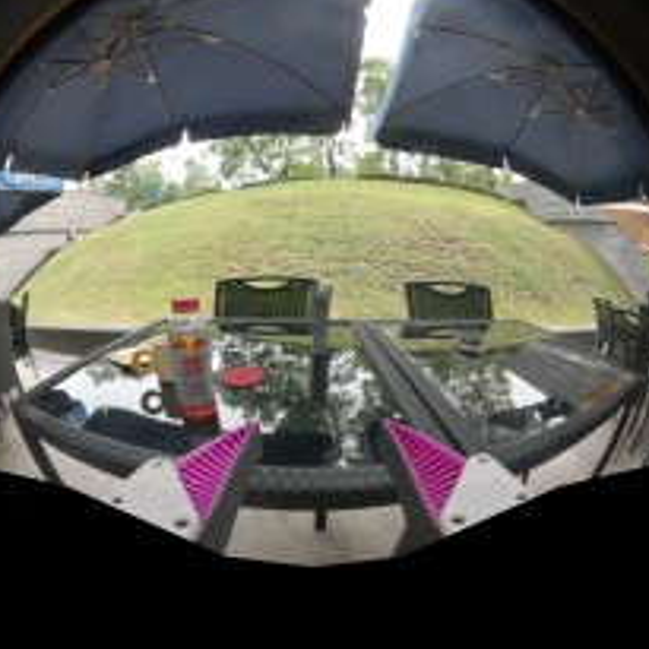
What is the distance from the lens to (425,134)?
1.695 metres

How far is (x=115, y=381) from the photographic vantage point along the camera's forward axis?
449 millimetres

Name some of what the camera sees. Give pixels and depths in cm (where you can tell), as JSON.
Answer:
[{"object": "bottle", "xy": [191, 362], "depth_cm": 34.6}, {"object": "glass patio table", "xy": [356, 406]}, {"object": "grassy slope", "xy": [308, 242]}]

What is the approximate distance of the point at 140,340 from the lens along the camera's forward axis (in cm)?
73.6

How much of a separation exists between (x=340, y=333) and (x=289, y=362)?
27.3 centimetres

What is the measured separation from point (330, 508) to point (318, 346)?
456 millimetres

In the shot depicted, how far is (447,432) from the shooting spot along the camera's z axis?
34.5 centimetres

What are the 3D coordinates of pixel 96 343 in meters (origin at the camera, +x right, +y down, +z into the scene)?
(-2.487, 0.234, 2.248)

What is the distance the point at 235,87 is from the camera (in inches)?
49.32

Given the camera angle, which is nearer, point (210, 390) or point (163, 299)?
point (210, 390)

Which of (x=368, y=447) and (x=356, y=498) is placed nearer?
(x=356, y=498)

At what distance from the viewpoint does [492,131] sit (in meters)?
1.456

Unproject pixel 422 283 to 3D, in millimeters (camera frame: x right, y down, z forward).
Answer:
(452, -186, 1210)

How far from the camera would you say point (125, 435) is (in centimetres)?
29.6

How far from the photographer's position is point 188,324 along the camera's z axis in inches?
13.58

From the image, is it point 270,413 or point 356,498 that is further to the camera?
point 270,413

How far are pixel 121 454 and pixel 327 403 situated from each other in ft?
1.076

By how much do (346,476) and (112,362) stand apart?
0.629m
